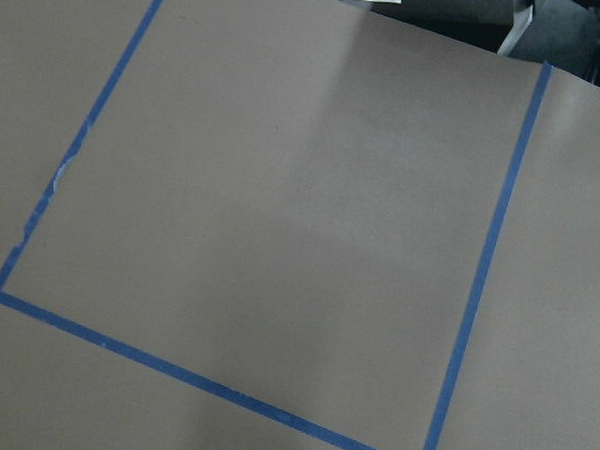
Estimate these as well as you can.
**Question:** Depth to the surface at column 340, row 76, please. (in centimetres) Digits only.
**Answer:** 50.0

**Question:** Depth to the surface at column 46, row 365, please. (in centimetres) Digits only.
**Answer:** 43.0

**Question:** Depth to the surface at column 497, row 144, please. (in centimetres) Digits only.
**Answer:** 48.0

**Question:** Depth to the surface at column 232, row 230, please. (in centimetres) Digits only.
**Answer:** 46.0

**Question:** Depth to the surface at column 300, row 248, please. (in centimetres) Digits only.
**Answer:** 45.5

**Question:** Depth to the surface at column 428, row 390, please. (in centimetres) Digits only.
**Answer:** 42.3

